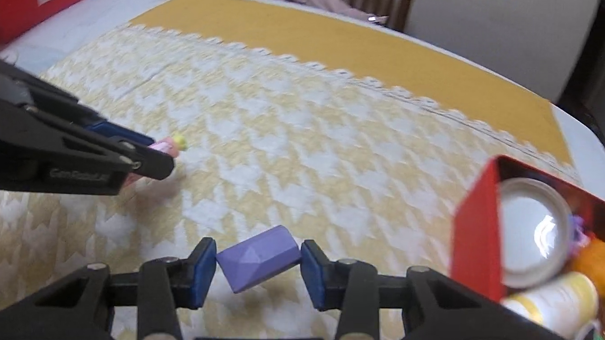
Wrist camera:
Prompt: If the image is covered over from the top downward, is the white round lid hidden before the pink tube?
Response: No.

Prompt: Exchanging the white round lid with the pink tube, does the pink tube travel toward the image's left or right side?
Response: Right.

Prompt: Camera's view: is rightward or leftward the way to push the purple faceted block at 257,259 so it ends up touching the white round lid?
Response: Rightward.

Prompt: If the items were listed from top to bottom as they appear in the image, would the white round lid come before the pink tube?
Response: No.

Prompt: Say someone nudges the pink tube straight toward the middle of the picture. Would it slide right or left?
Response: Right.

